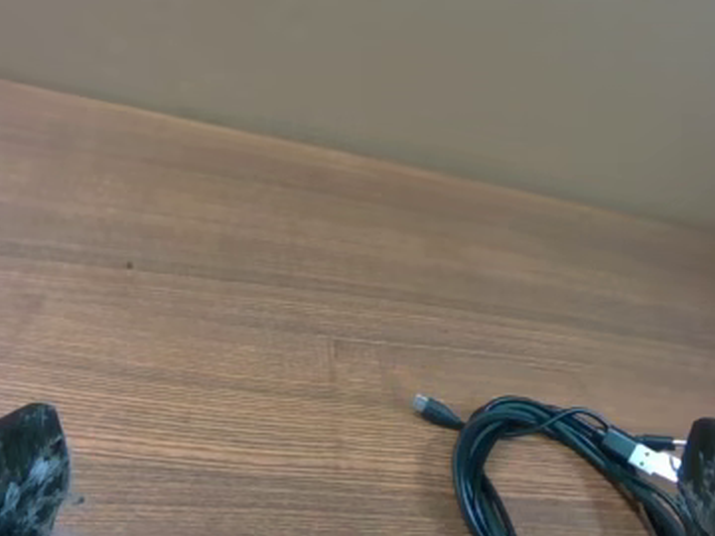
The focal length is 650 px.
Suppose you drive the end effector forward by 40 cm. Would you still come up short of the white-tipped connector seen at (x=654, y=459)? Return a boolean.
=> false
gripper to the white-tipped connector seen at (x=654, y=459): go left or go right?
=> From what I can see, right.
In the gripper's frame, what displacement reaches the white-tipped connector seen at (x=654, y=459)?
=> Shift 15.6 cm right, 21.4 cm down and 19.8 cm forward.
